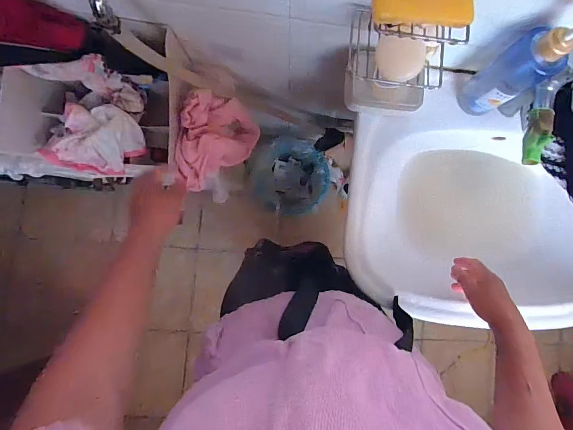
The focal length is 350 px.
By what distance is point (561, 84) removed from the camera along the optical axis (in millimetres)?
451

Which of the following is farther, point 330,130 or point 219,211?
point 219,211

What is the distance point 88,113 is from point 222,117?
22.6 cm

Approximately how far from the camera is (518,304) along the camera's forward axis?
27.27 inches

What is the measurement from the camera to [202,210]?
4.562 ft

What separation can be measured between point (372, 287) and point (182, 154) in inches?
16.40

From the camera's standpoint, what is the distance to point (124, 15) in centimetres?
52.3

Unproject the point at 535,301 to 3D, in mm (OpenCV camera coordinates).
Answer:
(512, 175, 666)

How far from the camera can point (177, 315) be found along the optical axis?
55.29 inches

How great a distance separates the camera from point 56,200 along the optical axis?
1527mm

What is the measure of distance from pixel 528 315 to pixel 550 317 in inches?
1.57

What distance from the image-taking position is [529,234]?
658 millimetres

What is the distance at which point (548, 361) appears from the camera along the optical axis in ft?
5.106

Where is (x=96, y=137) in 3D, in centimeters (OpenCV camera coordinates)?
(-29.8, -12.8, 60.0)

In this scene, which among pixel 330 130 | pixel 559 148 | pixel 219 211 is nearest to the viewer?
pixel 559 148

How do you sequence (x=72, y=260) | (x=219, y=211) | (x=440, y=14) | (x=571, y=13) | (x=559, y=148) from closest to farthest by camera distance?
(x=440, y=14)
(x=571, y=13)
(x=559, y=148)
(x=219, y=211)
(x=72, y=260)

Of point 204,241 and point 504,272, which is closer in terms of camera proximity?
point 504,272

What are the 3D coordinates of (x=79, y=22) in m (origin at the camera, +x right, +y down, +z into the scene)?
(-0.306, -0.294, 0.553)

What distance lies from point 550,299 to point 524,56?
1.604 ft

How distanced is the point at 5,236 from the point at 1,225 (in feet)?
0.160

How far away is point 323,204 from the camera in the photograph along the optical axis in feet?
4.032

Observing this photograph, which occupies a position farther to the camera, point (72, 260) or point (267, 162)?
point (72, 260)

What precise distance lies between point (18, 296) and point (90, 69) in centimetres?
143.2
